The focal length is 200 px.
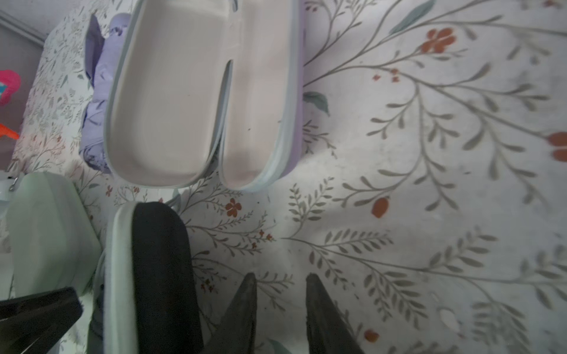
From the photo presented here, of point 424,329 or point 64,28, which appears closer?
point 424,329

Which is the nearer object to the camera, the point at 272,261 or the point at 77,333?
the point at 272,261

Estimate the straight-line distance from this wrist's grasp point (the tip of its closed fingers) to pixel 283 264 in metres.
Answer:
0.033

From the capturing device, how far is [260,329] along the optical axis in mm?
126

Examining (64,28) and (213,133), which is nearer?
(213,133)

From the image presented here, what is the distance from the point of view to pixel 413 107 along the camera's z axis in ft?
0.369

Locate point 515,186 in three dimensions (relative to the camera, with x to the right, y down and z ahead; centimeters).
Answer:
(10.5, 0.5, 8.8)

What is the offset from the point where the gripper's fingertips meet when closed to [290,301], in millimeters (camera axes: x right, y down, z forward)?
(5, 23, 27)

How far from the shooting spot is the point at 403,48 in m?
0.121

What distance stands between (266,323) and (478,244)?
12.1cm

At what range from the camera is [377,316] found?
10.1 centimetres

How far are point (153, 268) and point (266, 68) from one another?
0.149 meters

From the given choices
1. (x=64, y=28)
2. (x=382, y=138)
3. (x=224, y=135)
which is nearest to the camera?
(x=382, y=138)

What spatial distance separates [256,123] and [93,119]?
0.171 metres

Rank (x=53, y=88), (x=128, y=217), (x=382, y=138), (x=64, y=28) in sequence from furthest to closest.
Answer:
(x=64, y=28), (x=53, y=88), (x=382, y=138), (x=128, y=217)

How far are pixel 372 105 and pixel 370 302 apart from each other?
10.5 cm

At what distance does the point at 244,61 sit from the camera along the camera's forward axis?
0.174m

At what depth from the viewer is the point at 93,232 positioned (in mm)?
231

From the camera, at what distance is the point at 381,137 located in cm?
11.7

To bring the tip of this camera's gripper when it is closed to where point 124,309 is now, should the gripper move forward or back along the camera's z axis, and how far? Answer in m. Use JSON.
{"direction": "back", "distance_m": 0.024}

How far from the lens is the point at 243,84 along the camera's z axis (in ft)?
0.555

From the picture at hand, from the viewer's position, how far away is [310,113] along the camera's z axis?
140 millimetres

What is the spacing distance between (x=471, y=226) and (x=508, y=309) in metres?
0.032

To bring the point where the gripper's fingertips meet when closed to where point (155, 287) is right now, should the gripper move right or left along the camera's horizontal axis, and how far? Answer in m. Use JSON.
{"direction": "left", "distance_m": 0.051}

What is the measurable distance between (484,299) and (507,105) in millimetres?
85

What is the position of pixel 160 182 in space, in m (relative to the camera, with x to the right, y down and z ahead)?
(-0.097, 0.007, 0.160)

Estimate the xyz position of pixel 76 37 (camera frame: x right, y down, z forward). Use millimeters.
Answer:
(-445, -276, 428)
